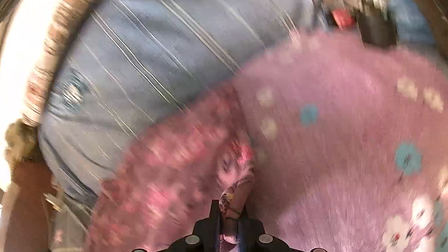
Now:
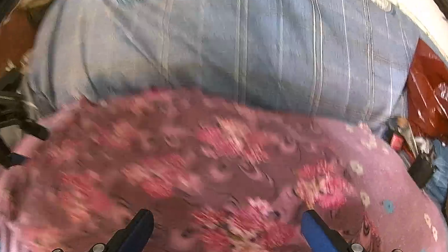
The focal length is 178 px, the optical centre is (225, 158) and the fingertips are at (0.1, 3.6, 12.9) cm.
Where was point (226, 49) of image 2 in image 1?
[142, 87]
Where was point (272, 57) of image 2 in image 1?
[169, 63]
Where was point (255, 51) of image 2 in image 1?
[157, 71]
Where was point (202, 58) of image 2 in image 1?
[137, 104]
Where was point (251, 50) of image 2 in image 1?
[155, 73]
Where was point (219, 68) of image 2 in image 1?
[152, 101]
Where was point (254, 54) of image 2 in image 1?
[158, 73]
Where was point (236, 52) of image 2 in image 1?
[149, 84]
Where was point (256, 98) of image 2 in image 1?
[188, 96]
